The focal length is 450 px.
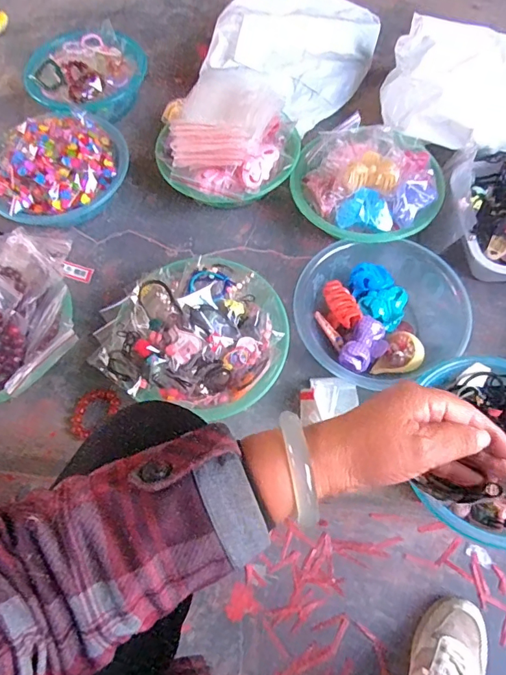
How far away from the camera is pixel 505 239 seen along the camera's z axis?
648 mm

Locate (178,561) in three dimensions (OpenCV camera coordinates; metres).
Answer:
(-0.046, 0.137, 0.279)

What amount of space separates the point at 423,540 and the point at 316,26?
946 millimetres

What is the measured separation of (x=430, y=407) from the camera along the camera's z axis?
29.3 cm

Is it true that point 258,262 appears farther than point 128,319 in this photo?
Yes

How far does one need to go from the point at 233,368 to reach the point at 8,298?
12.82 inches

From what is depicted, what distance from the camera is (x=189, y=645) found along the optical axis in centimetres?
68.9

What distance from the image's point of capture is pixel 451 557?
0.731 meters

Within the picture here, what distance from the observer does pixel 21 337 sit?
625 millimetres

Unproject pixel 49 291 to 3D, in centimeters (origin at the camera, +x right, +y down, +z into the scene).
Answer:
(-28.6, -6.4, 64.0)

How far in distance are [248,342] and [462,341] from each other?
294 millimetres

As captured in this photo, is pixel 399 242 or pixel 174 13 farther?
pixel 174 13

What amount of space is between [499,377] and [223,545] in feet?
1.543

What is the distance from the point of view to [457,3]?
3.567 ft

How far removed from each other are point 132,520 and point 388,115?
2.651ft

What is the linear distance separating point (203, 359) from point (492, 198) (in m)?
0.513

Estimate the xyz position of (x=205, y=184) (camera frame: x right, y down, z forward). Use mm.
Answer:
(-76, -245, 728)

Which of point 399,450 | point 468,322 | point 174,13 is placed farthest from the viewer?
point 174,13

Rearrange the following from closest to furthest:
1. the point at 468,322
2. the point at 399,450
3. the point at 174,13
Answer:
1. the point at 399,450
2. the point at 468,322
3. the point at 174,13

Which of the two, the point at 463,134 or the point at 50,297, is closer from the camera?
the point at 50,297

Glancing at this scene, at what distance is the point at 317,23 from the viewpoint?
86.9 centimetres

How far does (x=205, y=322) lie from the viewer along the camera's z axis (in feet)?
1.950

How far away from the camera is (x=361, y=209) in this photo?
2.257 feet
